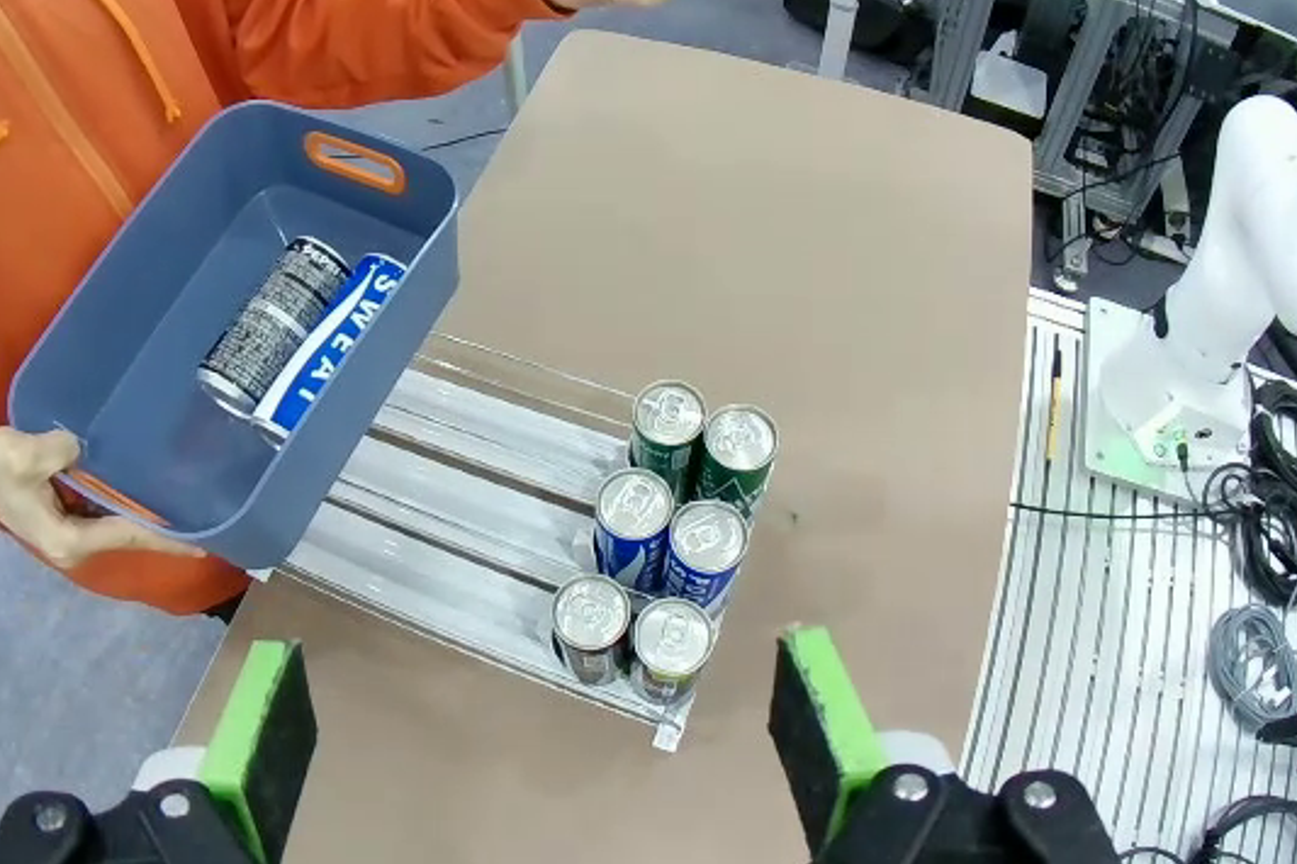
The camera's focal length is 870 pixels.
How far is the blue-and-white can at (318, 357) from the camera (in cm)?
54.6
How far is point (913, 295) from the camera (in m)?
0.816
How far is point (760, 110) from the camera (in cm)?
96.6
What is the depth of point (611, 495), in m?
0.576
